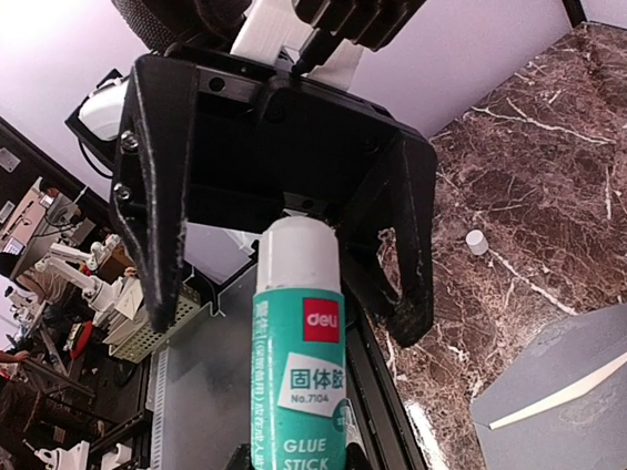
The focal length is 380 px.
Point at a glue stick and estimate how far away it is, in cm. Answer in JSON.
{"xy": [299, 387], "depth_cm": 7.9}
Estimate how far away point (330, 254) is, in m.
0.095
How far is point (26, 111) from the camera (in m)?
0.519
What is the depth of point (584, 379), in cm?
27.0
